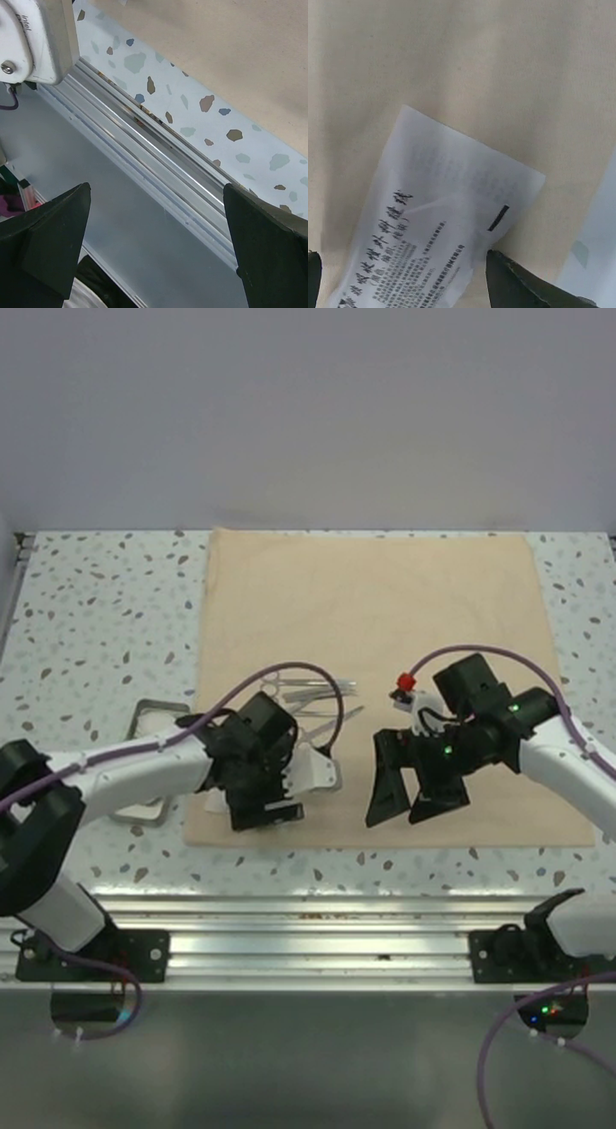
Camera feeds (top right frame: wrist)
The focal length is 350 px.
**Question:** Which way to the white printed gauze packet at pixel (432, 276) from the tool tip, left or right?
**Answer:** right

